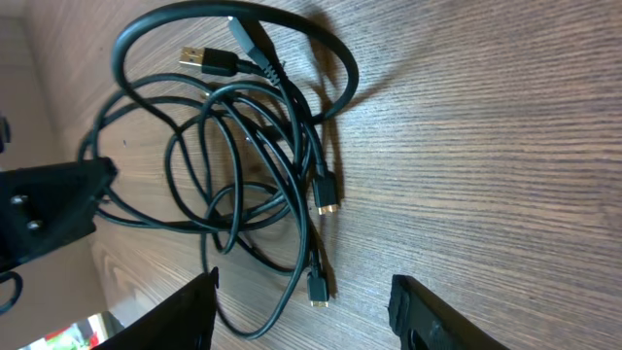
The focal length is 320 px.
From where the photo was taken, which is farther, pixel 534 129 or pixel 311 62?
pixel 311 62

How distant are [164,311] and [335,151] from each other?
0.15m

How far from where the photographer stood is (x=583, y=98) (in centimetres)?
11.5

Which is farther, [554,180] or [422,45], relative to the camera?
[422,45]

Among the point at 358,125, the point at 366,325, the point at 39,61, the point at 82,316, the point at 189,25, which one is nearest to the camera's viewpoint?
the point at 358,125

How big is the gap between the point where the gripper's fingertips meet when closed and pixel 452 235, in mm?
100

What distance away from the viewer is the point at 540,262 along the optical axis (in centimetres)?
13.7

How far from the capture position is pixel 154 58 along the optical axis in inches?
13.20

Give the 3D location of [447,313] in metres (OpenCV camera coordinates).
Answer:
(0.031, 0.031, 0.069)

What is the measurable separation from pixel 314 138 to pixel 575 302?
0.484 ft

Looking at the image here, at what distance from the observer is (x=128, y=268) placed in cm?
63.4

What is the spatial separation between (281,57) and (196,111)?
0.421 ft

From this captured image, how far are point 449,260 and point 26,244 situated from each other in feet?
0.91

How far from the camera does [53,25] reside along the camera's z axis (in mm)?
571

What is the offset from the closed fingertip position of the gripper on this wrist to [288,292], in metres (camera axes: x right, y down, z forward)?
(-0.014, 0.053, 0.138)

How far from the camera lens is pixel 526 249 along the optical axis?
0.459ft

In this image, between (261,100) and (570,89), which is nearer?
(570,89)

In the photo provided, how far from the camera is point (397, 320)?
94 millimetres

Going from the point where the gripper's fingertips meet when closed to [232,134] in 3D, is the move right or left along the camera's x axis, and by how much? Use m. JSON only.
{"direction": "left", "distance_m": 0.064}

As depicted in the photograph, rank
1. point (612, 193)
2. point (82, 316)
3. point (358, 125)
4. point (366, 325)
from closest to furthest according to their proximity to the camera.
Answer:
1. point (612, 193)
2. point (358, 125)
3. point (366, 325)
4. point (82, 316)

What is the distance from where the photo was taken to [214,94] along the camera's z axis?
22.5 cm

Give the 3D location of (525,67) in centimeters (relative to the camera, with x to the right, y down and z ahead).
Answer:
(8.7, -4.3, 12.5)

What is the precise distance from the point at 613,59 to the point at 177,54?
0.31 meters

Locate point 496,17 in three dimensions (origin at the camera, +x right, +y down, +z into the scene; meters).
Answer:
(0.077, -0.064, 0.127)

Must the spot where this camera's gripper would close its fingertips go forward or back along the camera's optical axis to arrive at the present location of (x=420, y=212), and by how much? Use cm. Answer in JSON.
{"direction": "forward", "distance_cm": 7.6}

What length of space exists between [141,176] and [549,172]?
1.523 feet

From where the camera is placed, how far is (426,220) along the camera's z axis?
0.555ft
